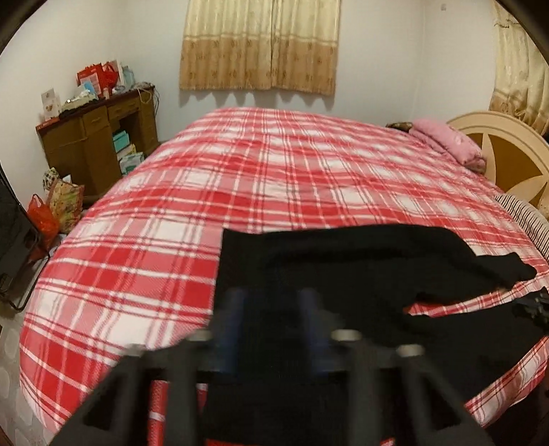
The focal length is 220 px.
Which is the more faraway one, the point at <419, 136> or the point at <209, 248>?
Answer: point at <419, 136>
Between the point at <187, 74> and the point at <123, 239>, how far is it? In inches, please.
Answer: 84.3
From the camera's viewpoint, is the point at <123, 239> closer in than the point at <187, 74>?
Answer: yep
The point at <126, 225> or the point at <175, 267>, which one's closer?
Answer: point at <175, 267>
